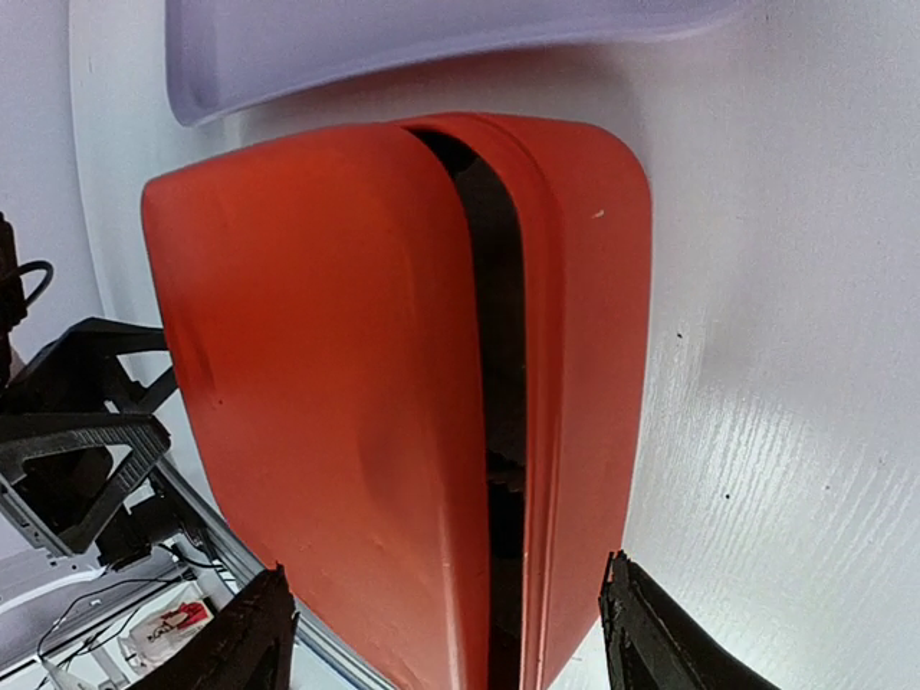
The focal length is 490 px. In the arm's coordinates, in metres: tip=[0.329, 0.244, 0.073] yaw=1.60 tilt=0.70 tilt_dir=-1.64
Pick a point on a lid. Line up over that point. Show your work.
Lid: pixel (318, 374)
Going straight down, the gripper lands at: (480, 565)
Error right in the picture ≈ -0.047 m
Error up in the picture ≈ 0.034 m
Picture right, in the arm's axes = (cos(yaw), sin(yaw)) = (cos(1.60), sin(1.60)) = (-0.029, 1.000)
Picture up, in the arm's axes = (-sin(yaw), cos(yaw)) = (-1.000, -0.029)
Move = error right × picture right + error up × picture up = -0.047 × (-0.029, 1.000) + 0.034 × (-1.000, -0.029) = (-0.033, -0.048) m
New position = tip + move = (0.329, 0.244) + (-0.033, -0.048) = (0.296, 0.196) m
Distance to move = √((-0.033)² + (-0.048)²) = 0.058 m
Lined up to begin with (within 0.02 m)? 0.058 ≥ 0.02, so no
